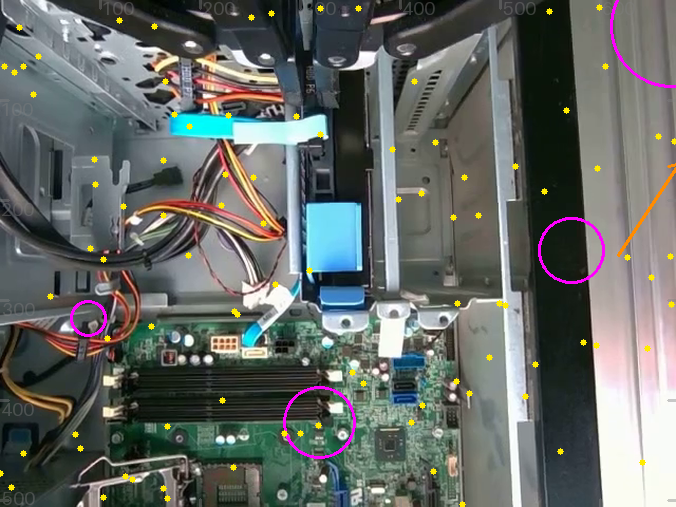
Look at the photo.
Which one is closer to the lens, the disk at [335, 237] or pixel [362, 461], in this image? The disk at [335, 237]
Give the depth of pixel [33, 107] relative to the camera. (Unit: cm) Approx. 23.1 cm
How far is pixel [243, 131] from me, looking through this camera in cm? Approx. 15.4 cm
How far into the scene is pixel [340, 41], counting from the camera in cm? Approx. 10.4 cm
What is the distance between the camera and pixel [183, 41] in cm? Approx. 10.1 cm
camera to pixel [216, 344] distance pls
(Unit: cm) Approx. 28.5 cm
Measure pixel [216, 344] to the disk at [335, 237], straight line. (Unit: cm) Approx. 16.8 cm
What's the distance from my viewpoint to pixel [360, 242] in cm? Approx. 15.7 cm
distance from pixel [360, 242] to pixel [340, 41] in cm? Approx. 7.3 cm
